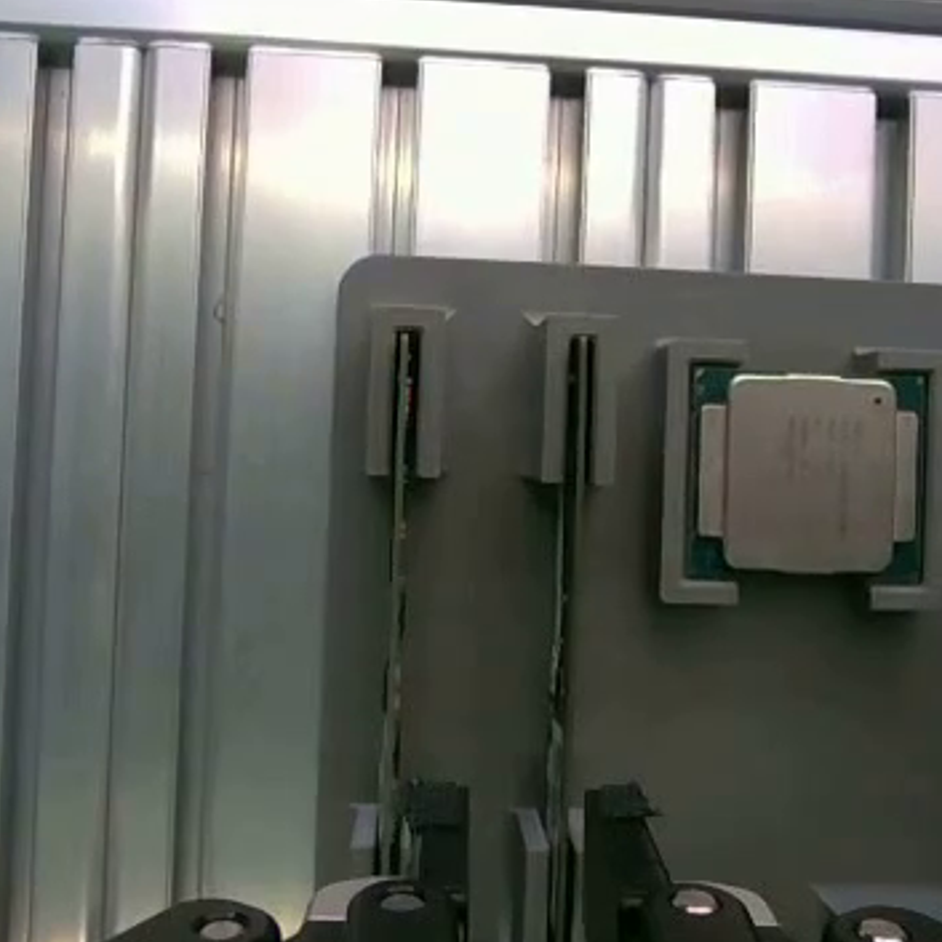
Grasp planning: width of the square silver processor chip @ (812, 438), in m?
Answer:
0.04 metres
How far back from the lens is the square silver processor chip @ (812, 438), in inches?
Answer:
9 inches
